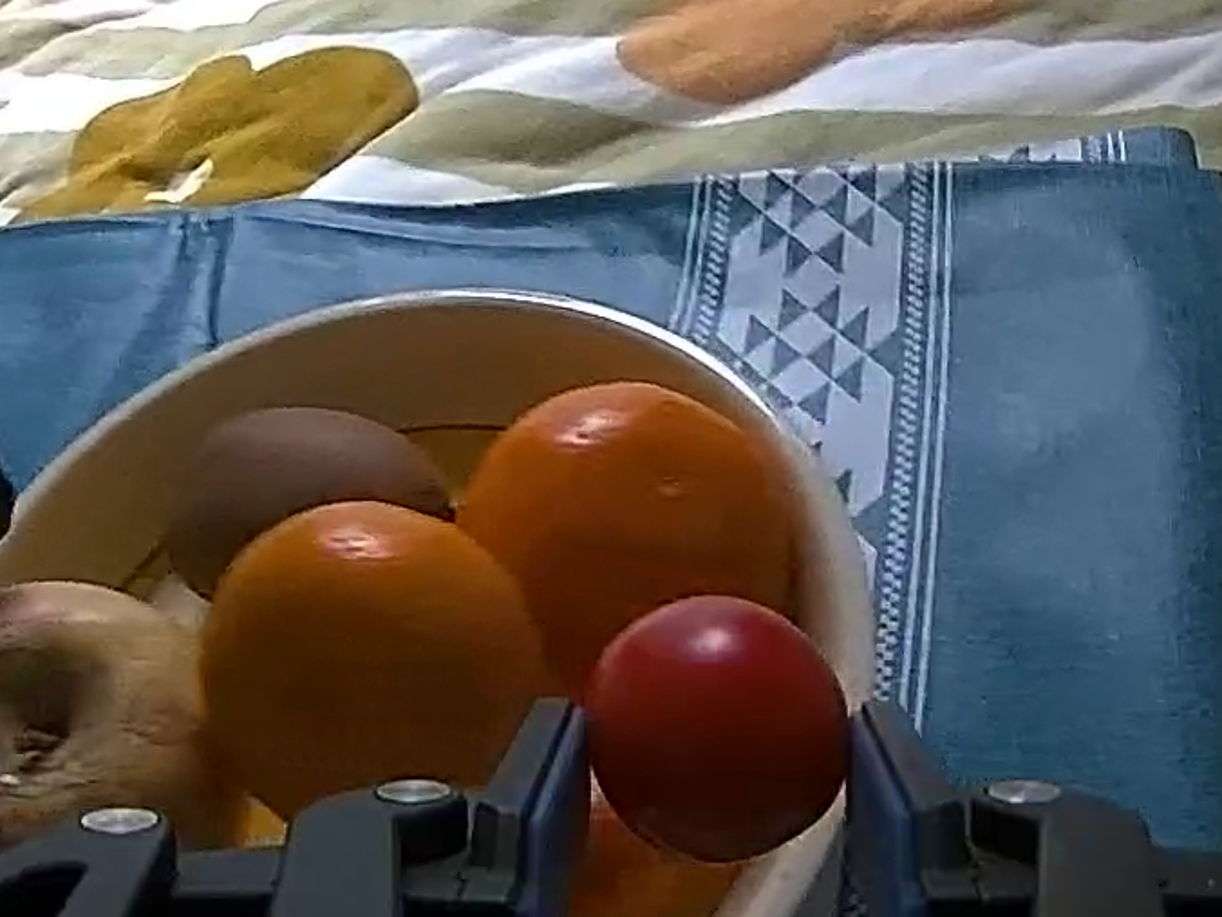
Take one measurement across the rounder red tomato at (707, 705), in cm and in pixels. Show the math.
Physical size ≈ 2.7 cm
Edge pixels: (674, 605), (756, 852)
Size in pixels = √((756 - 674)² + (852 - 605)²) = 260 px
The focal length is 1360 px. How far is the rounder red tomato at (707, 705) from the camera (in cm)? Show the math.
Distance = focal length × physical size / size in pixels = 1360 × 2.7 / 260 = 14.1 cm
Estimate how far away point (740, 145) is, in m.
0.731
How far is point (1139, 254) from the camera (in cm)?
32.5
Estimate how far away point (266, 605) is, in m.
0.206
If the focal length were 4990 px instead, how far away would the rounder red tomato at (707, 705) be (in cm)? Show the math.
Distance = focal length × physical size / size in pixels = 4990 × 2.7 / 260 = 51.8 cm
